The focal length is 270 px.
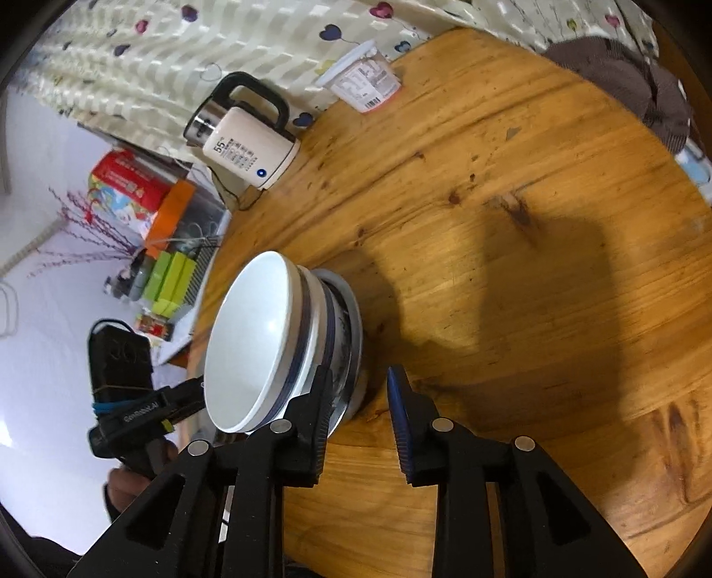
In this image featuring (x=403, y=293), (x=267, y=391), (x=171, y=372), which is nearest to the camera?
(x=267, y=391)

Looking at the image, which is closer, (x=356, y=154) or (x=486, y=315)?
(x=486, y=315)

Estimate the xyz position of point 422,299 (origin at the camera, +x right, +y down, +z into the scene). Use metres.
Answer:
(0.042, -0.001, 0.167)

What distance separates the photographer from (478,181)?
166 mm

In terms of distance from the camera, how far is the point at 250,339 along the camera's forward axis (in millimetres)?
182

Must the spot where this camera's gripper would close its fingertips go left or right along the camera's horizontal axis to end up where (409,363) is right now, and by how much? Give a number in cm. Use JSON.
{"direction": "right", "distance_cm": 3.1}

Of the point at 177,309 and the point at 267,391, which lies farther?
the point at 177,309

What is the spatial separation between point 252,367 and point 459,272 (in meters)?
0.148

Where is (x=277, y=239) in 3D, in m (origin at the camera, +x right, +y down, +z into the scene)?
(-0.110, -0.088, 0.370)

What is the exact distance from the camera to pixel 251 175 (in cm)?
50.7

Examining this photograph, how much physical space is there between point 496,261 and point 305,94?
23.47 inches

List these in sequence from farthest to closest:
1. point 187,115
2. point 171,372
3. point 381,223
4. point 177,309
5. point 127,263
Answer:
point 171,372
point 127,263
point 177,309
point 187,115
point 381,223

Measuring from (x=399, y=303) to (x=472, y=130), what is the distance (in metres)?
0.164

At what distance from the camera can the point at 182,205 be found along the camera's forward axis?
2.312 feet

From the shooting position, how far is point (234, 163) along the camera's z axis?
473mm

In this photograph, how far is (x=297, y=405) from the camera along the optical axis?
0.302 feet

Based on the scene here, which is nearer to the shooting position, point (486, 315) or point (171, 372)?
point (486, 315)

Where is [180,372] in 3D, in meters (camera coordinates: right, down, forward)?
(-0.871, 0.354, 1.131)

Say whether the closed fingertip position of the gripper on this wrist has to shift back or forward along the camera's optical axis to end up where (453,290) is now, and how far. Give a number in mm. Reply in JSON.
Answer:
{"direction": "forward", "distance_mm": 24}

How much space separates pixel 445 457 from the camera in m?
0.067

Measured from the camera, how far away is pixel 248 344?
181mm

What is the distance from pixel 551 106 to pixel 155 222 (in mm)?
925

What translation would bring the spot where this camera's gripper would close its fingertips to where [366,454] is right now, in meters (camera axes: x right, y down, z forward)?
(0.006, 0.058, 0.021)

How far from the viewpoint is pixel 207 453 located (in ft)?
0.205

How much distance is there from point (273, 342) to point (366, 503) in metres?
0.124

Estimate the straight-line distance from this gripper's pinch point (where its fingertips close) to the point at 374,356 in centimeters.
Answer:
4.9

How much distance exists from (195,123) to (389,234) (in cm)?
49.3
